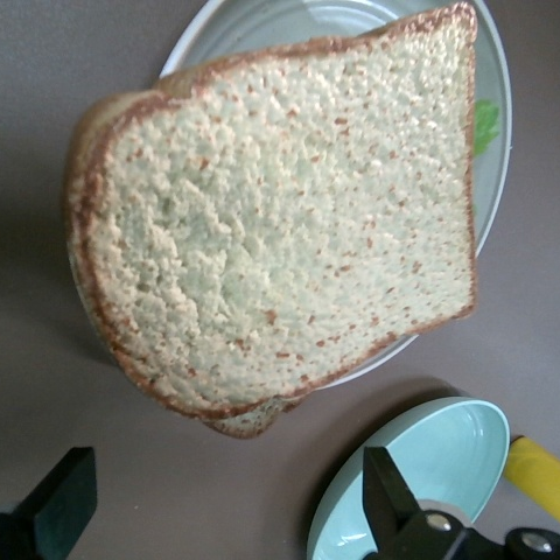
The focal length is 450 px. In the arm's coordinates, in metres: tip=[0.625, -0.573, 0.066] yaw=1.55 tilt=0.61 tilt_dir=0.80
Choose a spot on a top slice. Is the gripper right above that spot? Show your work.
Top slice: pixel (279, 222)
Where the gripper would land: (211, 422)
Error right in the picture ~ 0.021 m
Error up in the picture ~ 0.085 m
Picture right, in the arm's axes = (cos(yaw), sin(yaw)) = (cos(1.55), sin(1.55)) = (0.021, 1.000)
Picture up, in the arm's axes = (-sin(yaw), cos(yaw)) = (-1.000, 0.021)
Move = error right * picture right + error up * picture up = 0.021 * (0.021, 1.000) + 0.085 * (-1.000, 0.021) = (-0.085, 0.023) m
Target = tip + move = (0.625, -0.573) + (-0.085, 0.023) = (0.540, -0.550) m
Length of the move = sqrt((-0.085)**2 + 0.023**2) = 0.088 m
Lined up (within 0.02 m)? 0.088 >= 0.02, so no
